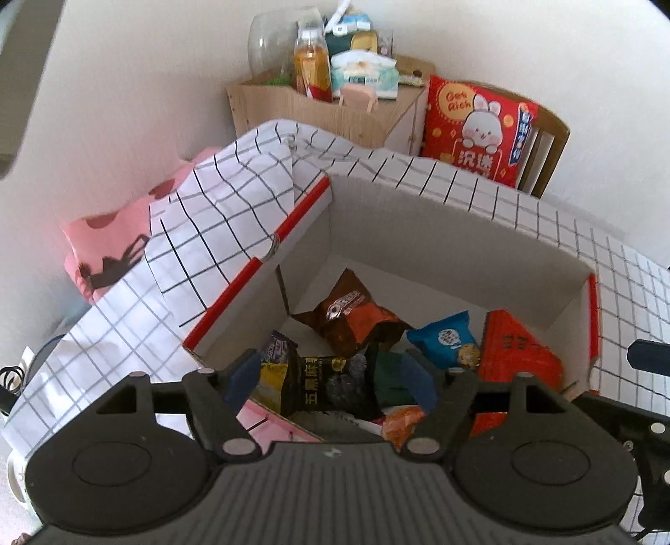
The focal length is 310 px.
[request] How much larger is the depth of the blue pack seen at <448, 340> than that of the red pack seen at <515, 356> (centimeters)?
[reply] About 5.4 centimeters.
[request] I'd like to know which is nearer the camera: the open cardboard box seen at <440, 227> or the black pack seen at <327, 386>.
[reply] The black pack.
[request] Is the pink bag seen at <109, 243> nearer the camera than the dark green pack seen at <392, 377>, or is it the reverse?
[reply] The dark green pack.
[request] Which is the far one, point <309, 172> or the brown pack seen at <352, 319>?
[reply] Point <309, 172>.
